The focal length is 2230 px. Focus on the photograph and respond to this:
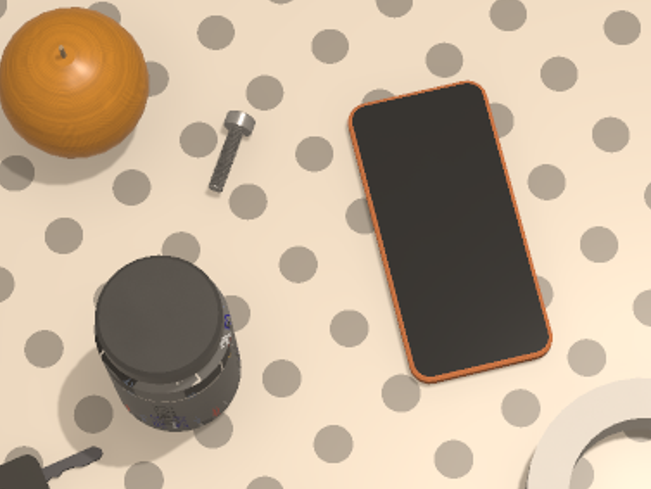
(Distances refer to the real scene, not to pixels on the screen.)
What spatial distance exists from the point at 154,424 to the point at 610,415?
221 mm

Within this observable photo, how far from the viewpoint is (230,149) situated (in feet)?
3.711

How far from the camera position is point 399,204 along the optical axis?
112.2 centimetres

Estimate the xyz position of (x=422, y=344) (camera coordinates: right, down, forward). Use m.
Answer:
(0.048, 0.049, 1.099)

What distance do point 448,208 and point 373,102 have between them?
68 millimetres

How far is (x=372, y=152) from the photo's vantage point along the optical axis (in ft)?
3.710

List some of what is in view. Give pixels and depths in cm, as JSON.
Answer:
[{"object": "phone", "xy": [449, 232], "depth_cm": 111.7}, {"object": "jar", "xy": [168, 342], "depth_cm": 100.5}]

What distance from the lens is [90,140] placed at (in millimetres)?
1098

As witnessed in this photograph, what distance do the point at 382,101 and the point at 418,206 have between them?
0.195 ft

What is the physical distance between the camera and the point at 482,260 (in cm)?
111.2

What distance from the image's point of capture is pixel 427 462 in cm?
108.9

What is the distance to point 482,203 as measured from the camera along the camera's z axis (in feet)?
3.678

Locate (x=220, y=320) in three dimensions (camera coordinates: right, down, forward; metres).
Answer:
(-0.048, 0.034, 1.008)

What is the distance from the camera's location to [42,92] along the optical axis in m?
1.085
